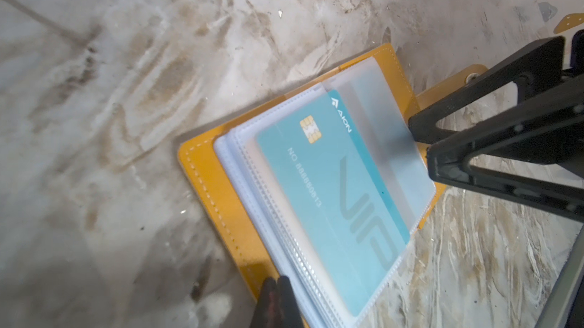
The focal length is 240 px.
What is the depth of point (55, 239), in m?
0.073
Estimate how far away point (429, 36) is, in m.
0.211
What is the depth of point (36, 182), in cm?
7.3
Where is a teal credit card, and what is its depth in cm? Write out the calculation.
Pixel: (312, 146)
Endpoints: (294, 112), (383, 278)
Span in the image = sqrt((383 - 294)^2 + (278 - 112)^2) = 188 px
True span ≈ 8.5 cm
Distance = focal length * true span / span in the image = 240 * 8.5 / 188 = 10.9 cm
